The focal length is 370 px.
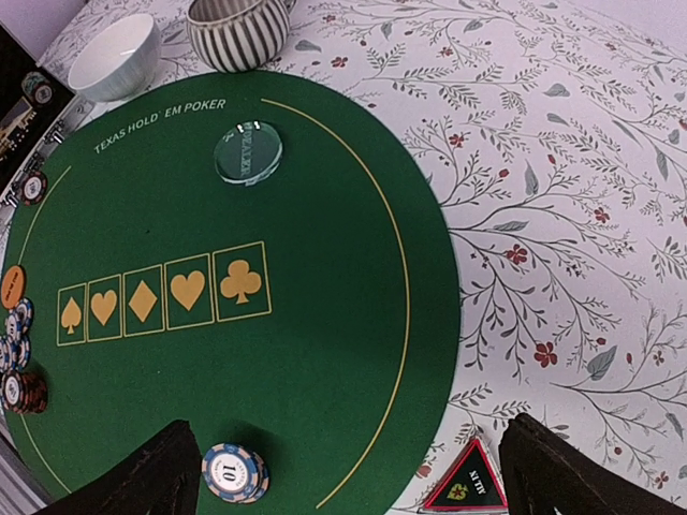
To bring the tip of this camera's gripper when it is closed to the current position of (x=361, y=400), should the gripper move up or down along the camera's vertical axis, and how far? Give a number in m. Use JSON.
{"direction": "down", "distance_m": 0.043}

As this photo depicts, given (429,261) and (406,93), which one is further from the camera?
(406,93)

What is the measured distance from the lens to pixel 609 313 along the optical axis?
0.225 meters

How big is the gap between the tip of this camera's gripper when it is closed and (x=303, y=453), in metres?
0.153

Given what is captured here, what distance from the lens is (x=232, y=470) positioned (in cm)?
19.8

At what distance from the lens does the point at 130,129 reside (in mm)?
329

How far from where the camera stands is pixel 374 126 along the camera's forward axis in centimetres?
29.2

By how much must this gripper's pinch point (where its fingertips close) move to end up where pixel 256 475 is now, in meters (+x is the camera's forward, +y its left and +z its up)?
(0.102, 0.057, -0.085)

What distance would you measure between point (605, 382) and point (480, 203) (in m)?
0.168

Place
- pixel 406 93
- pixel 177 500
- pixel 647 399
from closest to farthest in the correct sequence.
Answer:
pixel 177 500 < pixel 647 399 < pixel 406 93

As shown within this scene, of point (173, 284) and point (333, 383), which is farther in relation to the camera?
point (173, 284)

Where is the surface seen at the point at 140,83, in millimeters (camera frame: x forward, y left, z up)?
(322, 222, 186)

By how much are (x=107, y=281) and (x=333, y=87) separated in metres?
0.269

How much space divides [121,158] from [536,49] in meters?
0.448

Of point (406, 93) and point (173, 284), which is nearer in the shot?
point (173, 284)

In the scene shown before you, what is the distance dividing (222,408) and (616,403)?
289 mm

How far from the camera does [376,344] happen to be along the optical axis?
0.238m

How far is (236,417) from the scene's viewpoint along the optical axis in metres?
0.232

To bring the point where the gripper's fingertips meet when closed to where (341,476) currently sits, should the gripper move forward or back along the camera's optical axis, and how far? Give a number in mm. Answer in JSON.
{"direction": "forward", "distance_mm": 119}

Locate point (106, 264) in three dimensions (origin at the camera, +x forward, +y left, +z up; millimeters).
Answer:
(281, 215, -8)

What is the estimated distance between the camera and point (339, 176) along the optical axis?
0.280m

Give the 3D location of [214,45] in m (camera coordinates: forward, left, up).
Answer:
(0.281, 0.120, 0.191)

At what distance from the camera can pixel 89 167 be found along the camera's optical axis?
1.054 feet

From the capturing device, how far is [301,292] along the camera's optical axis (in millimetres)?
255

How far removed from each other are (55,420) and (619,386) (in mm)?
478

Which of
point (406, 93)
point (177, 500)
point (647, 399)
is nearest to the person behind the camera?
point (177, 500)

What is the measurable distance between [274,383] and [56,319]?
233 mm
